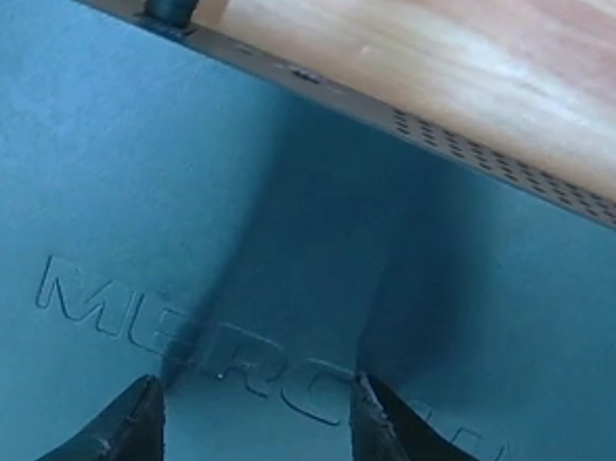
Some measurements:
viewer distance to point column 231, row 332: 14.4 cm
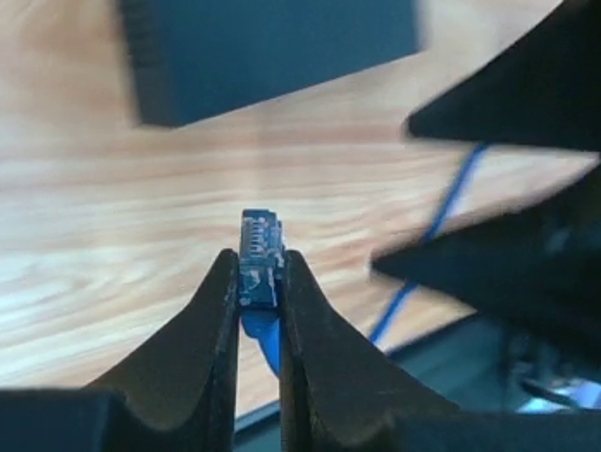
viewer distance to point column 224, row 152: 28.6 cm
